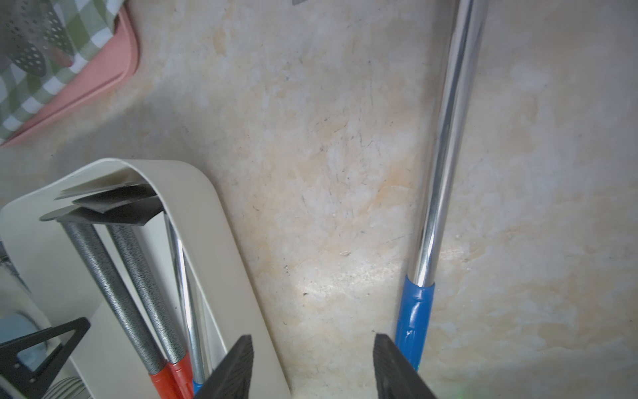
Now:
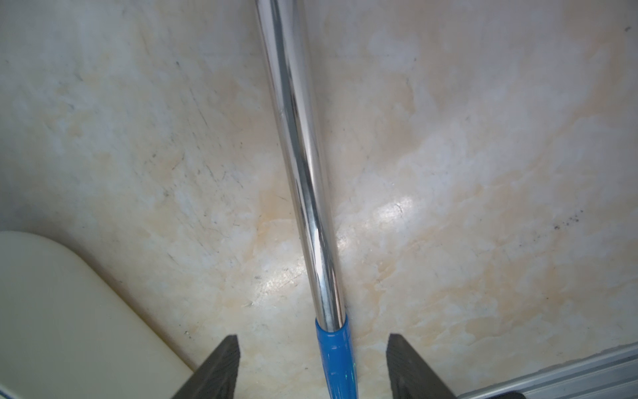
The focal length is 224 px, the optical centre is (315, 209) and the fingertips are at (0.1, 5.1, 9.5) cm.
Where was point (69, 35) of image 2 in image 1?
[307, 35]
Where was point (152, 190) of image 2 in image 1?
[312, 144]
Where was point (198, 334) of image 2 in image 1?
[294, 271]
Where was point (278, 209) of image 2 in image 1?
[401, 178]
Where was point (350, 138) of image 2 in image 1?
[477, 133]
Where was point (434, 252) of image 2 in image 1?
[524, 244]
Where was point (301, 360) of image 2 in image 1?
[371, 321]
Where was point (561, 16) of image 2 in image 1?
out of view
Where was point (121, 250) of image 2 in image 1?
[269, 184]
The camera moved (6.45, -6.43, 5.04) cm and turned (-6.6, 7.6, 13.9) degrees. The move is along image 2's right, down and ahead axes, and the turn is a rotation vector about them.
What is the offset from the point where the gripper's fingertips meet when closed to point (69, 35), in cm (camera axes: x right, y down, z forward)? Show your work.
Match in image 1: (307, 35)
Lens distortion: small
Corrected for the turn = (307, 35) rotated by (6.6, -7.6, -13.9) degrees = (224, -4)
Parallax in x = 224 − 69 = 155 px
Pixels from centre = 224 − 315 = -91 px
Depth = (focal length × move right − pixels from centre × move ahead) ÷ parallax = (224 × 6.45 − (-91) × 5.04) ÷ 155 = (1444.8 − (-458.64)) ÷ 155 = 1903.44 ÷ 155 = 12.3 cm
Right of the camera ≈ -13.5 cm
Down from the camera ≈ -9.0 cm
From the fingertips = (right, down, depth) − fingertips = (-13.5, -9.0, 12.3) − (0.1, 5.1, 9.5) = (-13.6, -14.1, 2.8) cm
If I closed now, would that point be between the fingertips? no
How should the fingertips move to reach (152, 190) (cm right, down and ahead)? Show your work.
Match in image 1: (312, 144)
Lens distortion: small
Corrected for the turn = (312, 144) rotated by (6.6, -7.6, -13.9) degrees = (262, 120)
Parallax in x = 262 − 152 = 110 px
Pixels from centre = 262 − 315 = -53 px
Depth = (focal length × move right − pixels from centre × move ahead) ÷ parallax = (224 × 6.45 − (-53) × 5.04) ÷ 110 = (1444.8 − (-267.12)) ÷ 110 = 1711.92 ÷ 110 = 15.6 cm
Right of the camera = (x − centre x) × depth ÷ focal length = (152 − 315) × 15.6 ÷ 224 = -11.4 cm
Down from the camera = (y − centre y) × depth ÷ focal length = (190 − 209) × 15.6 ÷ 224 = -1.3 cm
From the fingertips = (right, down, depth) − fingertips = (-11.4, -1.3, 15.6) − (0.1, 5.1, 9.5) = (-11.5, -6.4, 6.1) cm
If I closed now, would that point be between the fingertips? no
